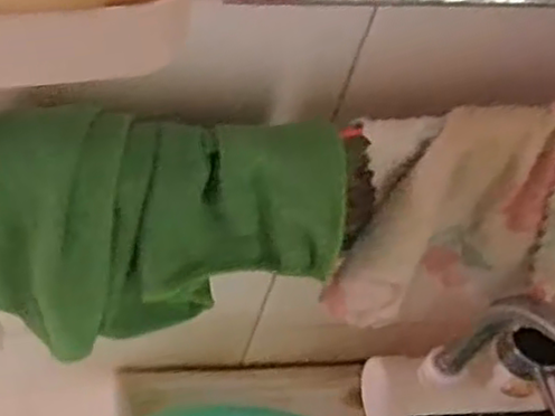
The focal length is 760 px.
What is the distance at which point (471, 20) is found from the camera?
0.37 m

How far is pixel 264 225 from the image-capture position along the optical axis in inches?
15.17

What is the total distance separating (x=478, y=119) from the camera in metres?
0.37

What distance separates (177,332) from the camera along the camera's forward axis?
663 mm

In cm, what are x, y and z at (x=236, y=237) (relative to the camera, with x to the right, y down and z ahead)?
(-2.2, 1.5, 38.9)

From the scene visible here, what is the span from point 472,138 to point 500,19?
5.5 centimetres

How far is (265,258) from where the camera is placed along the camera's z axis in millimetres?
397

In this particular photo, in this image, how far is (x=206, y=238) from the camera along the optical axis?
38.5cm

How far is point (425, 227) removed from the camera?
1.306 ft

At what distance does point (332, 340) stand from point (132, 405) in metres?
0.18

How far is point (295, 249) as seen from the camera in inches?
15.28

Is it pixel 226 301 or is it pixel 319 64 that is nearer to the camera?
pixel 319 64

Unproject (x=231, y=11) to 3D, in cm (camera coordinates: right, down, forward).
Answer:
(-2.2, -8.7, 34.1)

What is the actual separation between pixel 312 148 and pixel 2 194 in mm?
147

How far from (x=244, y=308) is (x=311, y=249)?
29.2 cm

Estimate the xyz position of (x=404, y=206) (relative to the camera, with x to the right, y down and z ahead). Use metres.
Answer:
(0.060, 0.000, 0.393)

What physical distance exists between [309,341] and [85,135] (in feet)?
1.23

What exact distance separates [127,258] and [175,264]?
2.8 centimetres

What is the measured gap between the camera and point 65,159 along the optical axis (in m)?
0.33

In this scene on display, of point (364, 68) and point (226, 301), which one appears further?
point (226, 301)
